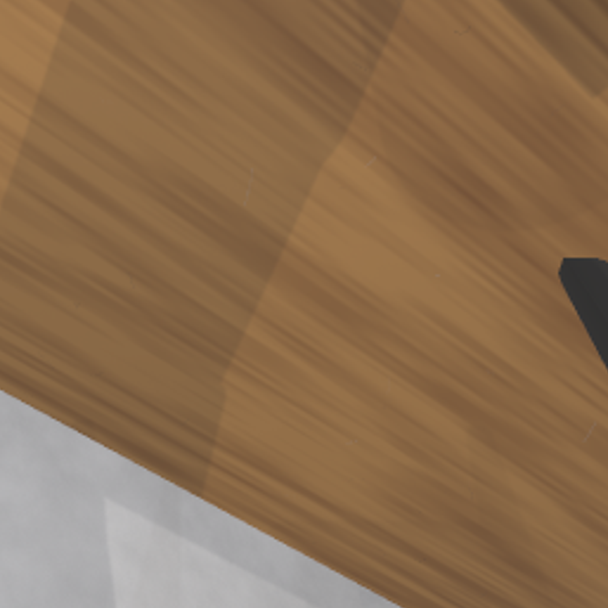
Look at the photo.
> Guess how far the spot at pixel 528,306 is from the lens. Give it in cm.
30.6 centimeters
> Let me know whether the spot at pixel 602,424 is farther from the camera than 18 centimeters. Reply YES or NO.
YES
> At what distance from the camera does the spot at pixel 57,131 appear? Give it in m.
0.242 meters
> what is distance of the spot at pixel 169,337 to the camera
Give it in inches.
11.8 inches
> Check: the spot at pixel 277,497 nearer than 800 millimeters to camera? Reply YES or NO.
YES
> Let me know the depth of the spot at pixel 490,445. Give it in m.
0.352 meters
